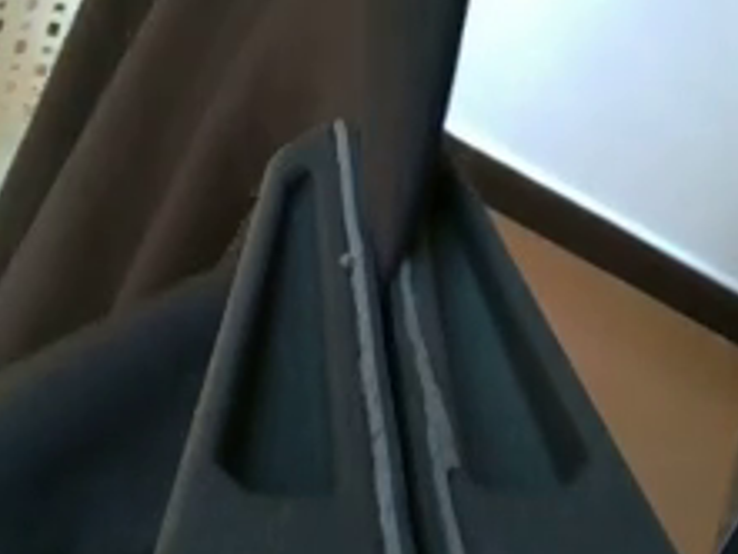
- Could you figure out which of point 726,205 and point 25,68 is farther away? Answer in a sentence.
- Of point 726,205 and point 25,68, the one with the larger depth is point 726,205.
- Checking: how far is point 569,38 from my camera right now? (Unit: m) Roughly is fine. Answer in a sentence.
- Point 569,38 lies at roughly 1.5 m from the camera.
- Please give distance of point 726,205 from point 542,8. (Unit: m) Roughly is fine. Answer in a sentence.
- A string stretched from point 726,205 to point 542,8 would measure 0.4 m.
